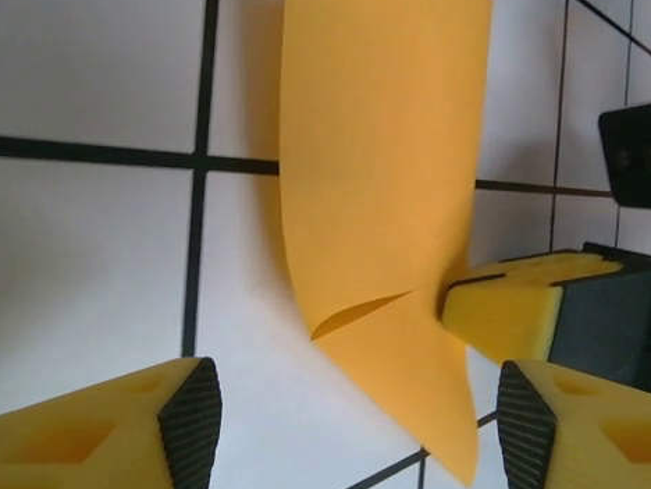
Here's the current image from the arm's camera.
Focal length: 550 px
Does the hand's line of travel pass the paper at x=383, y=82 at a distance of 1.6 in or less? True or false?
true
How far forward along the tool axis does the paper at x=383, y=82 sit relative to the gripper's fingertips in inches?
3.6 in
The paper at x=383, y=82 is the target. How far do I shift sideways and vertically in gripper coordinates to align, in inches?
right 0.3 in / up 1.0 in
